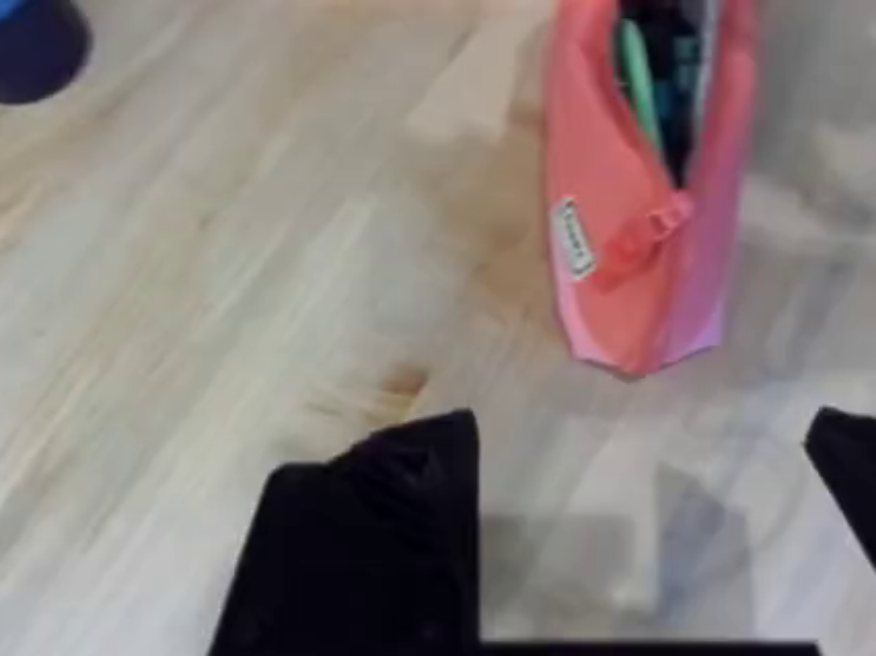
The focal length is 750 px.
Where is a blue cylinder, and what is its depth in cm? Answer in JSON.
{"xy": [13, 42], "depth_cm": 37.4}
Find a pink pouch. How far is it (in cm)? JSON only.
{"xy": [642, 235], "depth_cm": 30.8}
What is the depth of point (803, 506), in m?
0.370
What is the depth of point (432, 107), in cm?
41.8
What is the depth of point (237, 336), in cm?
38.2
